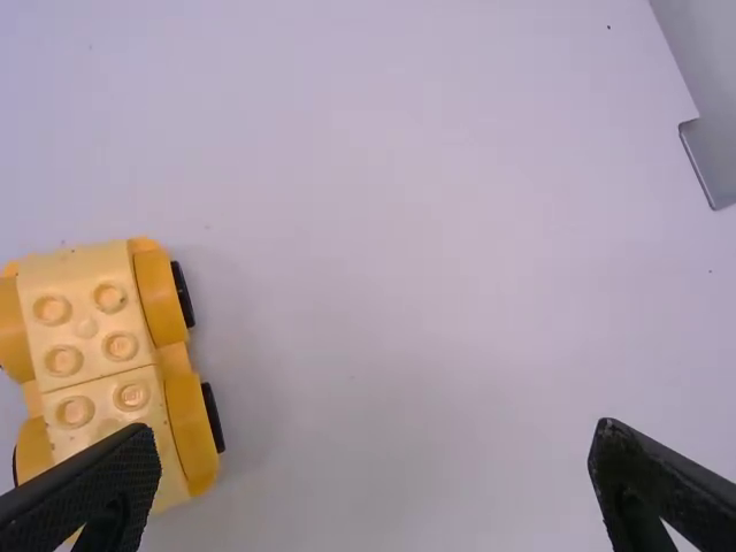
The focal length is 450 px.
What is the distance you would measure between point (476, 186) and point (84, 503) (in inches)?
8.58

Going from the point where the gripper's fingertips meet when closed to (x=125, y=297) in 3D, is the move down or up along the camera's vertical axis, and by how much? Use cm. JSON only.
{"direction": "up", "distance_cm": 3.0}

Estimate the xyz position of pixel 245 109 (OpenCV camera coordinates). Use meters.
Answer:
(-0.058, -0.080, 0.209)

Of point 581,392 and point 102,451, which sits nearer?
point 102,451

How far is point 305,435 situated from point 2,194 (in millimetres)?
151

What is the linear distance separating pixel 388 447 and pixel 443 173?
140 mm

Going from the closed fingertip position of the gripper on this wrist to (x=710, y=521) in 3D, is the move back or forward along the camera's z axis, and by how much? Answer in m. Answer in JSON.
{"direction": "back", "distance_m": 0.032}

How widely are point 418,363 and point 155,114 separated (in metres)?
0.162

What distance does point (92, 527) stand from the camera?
0.267ft

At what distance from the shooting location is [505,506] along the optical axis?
0.213 meters

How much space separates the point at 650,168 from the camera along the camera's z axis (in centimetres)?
29.2

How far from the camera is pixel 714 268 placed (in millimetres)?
294

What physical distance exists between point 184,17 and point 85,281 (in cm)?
14.0

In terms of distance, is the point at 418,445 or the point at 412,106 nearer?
the point at 418,445

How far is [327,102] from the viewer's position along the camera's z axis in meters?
0.224

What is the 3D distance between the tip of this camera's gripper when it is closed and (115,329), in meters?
0.096

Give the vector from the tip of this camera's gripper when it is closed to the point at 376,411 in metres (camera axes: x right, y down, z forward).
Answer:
(0.003, 0.023, 0.107)

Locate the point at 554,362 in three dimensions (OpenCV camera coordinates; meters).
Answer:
(0.098, 0.043, 0.238)

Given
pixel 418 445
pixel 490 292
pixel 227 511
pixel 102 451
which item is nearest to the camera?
pixel 102 451

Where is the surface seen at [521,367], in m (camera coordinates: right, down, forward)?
(0.078, 0.044, 0.231)

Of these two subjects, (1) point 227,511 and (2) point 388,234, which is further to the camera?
(2) point 388,234

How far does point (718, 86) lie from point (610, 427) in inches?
14.11

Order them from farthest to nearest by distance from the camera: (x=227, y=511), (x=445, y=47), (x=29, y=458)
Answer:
(x=445, y=47) > (x=227, y=511) > (x=29, y=458)

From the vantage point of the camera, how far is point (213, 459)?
0.156 m

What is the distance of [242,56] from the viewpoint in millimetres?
214

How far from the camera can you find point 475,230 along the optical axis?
23.8 cm

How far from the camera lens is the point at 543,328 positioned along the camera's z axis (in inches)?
9.42
